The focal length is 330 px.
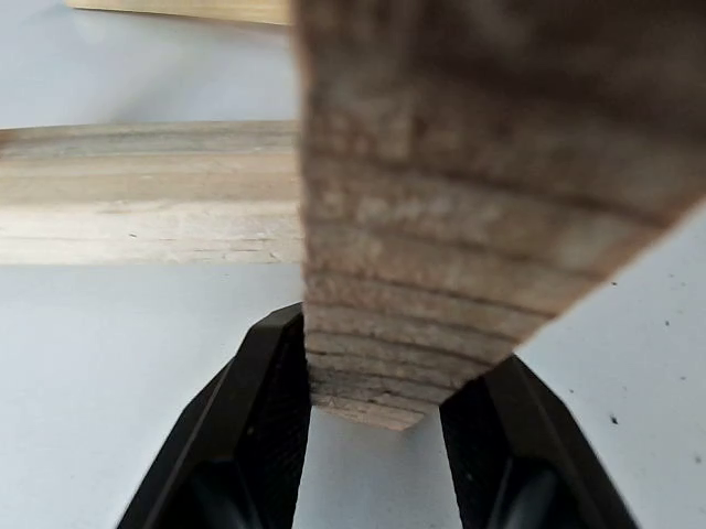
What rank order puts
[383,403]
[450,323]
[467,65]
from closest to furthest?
[467,65]
[450,323]
[383,403]

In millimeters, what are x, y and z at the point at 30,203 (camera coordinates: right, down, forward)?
(-93, -23, 92)

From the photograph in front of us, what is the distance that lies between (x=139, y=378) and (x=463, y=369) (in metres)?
0.09

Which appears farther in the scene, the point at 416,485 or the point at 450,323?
the point at 416,485

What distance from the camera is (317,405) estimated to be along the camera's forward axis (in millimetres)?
86

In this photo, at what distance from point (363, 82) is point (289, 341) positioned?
4.9 centimetres

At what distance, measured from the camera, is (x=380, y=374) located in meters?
0.07

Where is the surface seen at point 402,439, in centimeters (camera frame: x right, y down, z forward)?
(1.0, 4.0, 8.6)

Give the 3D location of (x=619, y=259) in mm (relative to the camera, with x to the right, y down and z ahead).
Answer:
(33, -3, 44)

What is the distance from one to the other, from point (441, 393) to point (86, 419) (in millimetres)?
98

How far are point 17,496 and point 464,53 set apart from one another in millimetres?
134

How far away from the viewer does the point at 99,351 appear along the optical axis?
0.10 metres

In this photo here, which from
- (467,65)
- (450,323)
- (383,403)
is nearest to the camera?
(467,65)

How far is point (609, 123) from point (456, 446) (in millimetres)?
63

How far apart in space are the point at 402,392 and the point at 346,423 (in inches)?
0.93

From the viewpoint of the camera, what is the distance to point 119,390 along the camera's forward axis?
97mm

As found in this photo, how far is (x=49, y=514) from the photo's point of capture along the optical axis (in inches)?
3.24

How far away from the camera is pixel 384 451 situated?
0.280ft

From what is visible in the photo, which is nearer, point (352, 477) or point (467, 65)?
point (467, 65)

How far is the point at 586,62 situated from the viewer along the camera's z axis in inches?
1.08

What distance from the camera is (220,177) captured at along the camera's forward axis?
9.7cm

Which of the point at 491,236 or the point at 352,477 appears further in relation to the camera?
the point at 352,477

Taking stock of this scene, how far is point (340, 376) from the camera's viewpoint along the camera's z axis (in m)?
0.07
